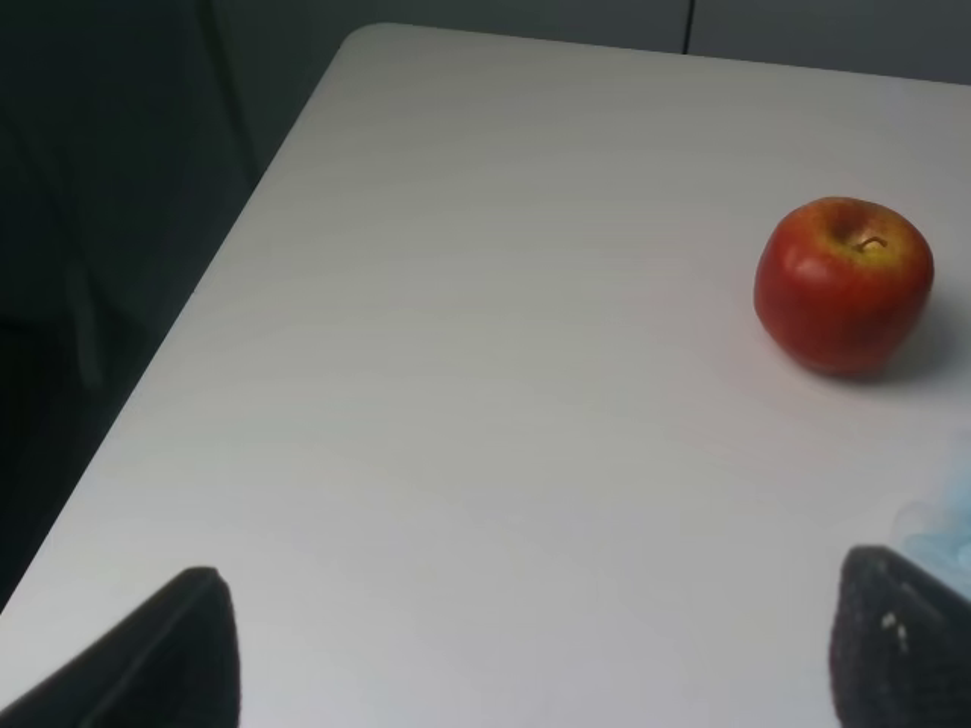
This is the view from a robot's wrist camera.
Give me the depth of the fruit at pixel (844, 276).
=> 41.5 centimetres, roughly.
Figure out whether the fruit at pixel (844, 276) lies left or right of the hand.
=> Right, as far as I can tell.
